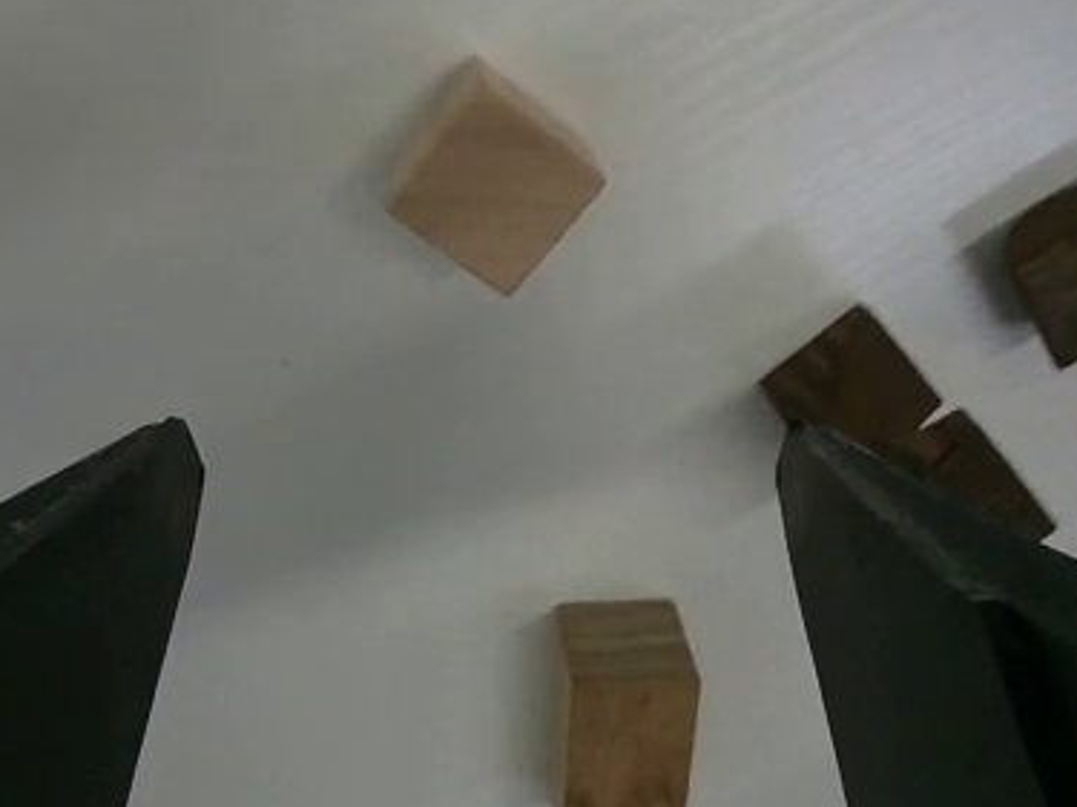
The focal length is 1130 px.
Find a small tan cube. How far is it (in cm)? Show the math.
Pixel: (495, 176)
Edge pixels: (424, 128), (565, 231)
Span in the image = sqrt((565 - 424)**2 + (231 - 128)**2) = 175 px
Physical span ~ 3.2 cm
Depth = focal length * physical span / span in the image = 1130 * 3.2 / 175 = 20.7 cm
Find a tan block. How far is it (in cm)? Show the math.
Pixel: (627, 664)
Edge pixels: (561, 736), (693, 736)
Span in the image = 693 - 561 = 132 px
Physical span ~ 3.1 cm
Depth = focal length * physical span / span in the image = 1130 * 3.1 / 132 = 26.5 cm
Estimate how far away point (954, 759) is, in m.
0.091
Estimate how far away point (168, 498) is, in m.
0.140
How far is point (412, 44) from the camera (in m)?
0.222
